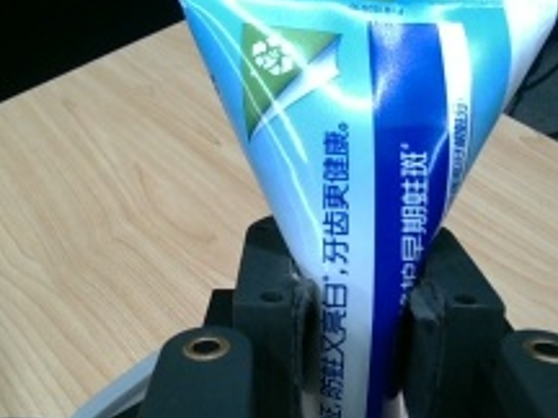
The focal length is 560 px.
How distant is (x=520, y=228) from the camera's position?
0.342 metres

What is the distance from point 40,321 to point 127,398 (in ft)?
0.582

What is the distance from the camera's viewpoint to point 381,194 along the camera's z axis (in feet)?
0.268

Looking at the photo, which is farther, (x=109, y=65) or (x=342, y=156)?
(x=109, y=65)

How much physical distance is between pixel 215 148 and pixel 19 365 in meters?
0.193

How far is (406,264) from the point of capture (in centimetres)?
8.4

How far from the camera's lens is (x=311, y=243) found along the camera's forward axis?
0.277 ft

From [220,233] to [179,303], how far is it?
0.180 feet

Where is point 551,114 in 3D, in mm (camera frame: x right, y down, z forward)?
(696, -240, 1420)

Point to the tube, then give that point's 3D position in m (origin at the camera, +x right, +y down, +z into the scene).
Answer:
(360, 192), at (0.012, -0.002, 0.082)

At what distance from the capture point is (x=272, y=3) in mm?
83

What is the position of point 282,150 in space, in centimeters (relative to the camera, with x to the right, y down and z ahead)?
(0.1, -0.8, 8.3)

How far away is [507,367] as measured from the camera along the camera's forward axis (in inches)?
2.67

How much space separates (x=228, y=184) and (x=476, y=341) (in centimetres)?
31.9

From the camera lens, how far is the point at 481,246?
335mm

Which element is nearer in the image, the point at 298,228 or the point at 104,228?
the point at 298,228

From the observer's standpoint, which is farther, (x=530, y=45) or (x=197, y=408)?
(x=530, y=45)

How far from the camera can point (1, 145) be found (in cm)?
43.1
